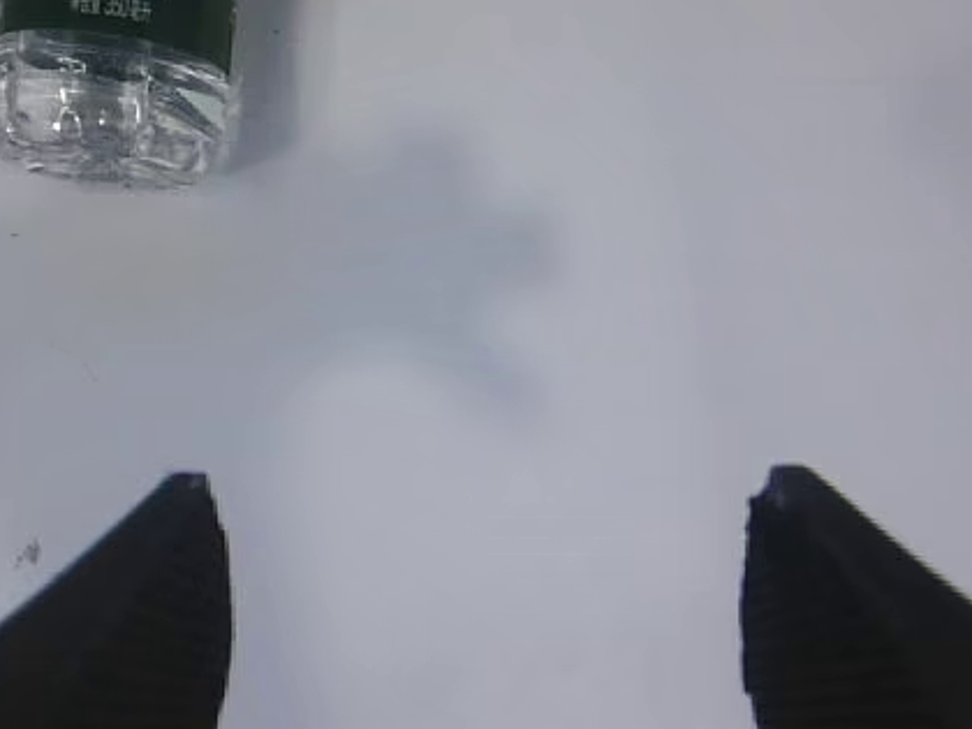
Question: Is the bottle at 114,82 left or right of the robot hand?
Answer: left

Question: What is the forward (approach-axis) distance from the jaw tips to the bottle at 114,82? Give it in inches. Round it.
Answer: 7

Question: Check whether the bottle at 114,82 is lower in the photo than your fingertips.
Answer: no

